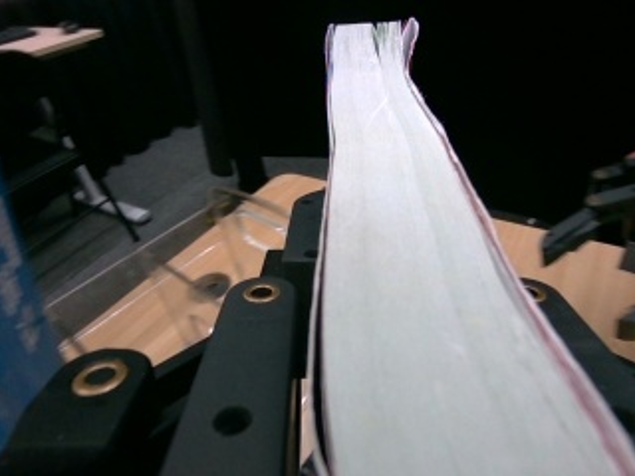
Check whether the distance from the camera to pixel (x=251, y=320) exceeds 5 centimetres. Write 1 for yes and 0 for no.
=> 1
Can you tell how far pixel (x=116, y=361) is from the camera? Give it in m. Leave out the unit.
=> 0.065
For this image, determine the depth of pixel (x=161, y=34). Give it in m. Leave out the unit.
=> 2.378
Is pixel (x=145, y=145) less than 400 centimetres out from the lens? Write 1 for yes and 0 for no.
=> 1
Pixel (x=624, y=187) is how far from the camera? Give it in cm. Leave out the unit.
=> 25.9
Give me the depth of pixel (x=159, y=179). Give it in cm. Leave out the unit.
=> 220.1
